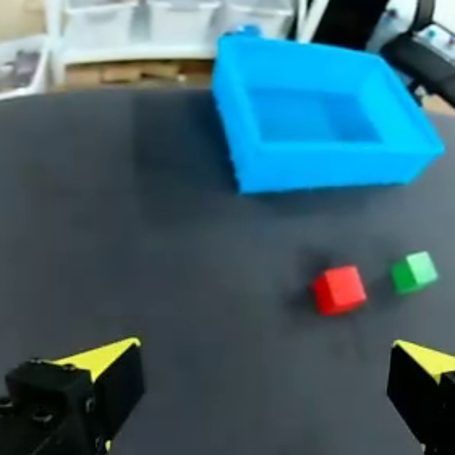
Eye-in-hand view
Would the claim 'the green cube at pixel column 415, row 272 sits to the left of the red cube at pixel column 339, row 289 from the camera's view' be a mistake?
yes

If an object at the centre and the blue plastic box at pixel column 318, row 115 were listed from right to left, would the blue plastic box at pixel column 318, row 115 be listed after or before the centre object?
before

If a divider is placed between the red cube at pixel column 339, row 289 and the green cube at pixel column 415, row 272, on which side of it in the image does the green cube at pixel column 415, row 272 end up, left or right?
right

